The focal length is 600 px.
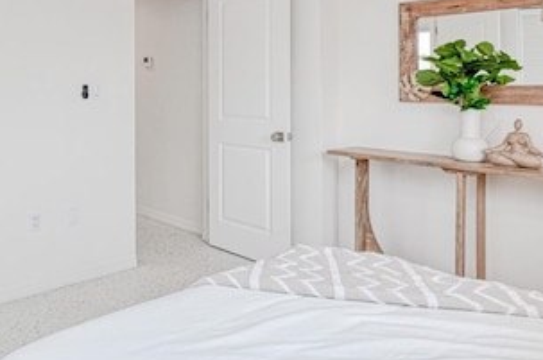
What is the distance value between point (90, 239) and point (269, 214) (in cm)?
132

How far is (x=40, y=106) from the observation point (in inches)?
140

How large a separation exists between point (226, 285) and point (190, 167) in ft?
11.8

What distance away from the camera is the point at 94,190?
155 inches

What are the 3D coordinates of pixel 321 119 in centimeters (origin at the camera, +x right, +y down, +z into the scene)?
(33, -42, 426)

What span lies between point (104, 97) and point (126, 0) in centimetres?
69

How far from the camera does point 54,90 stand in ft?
11.9

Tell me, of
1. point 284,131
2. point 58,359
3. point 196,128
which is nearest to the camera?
point 58,359

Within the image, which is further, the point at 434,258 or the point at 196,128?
the point at 196,128

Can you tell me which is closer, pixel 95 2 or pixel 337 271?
pixel 337 271

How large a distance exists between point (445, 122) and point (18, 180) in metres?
2.65

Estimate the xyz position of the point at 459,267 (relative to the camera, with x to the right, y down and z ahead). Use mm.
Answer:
(1023, 487, 3603)

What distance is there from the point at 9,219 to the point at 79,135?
2.36 feet

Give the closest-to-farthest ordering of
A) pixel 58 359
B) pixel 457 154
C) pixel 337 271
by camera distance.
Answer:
pixel 58 359 → pixel 337 271 → pixel 457 154

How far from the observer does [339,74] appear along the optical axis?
14.3ft

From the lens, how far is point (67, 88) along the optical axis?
3.70 metres

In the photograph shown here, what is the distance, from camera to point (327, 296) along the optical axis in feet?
6.22

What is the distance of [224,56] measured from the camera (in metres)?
4.62

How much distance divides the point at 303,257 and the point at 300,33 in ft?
7.91

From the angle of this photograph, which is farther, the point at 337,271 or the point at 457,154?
the point at 457,154

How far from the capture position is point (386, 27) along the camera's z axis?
413 centimetres

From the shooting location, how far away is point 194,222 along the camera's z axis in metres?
5.45

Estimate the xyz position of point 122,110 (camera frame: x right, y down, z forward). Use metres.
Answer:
(-1.04, -0.49, 4.06)
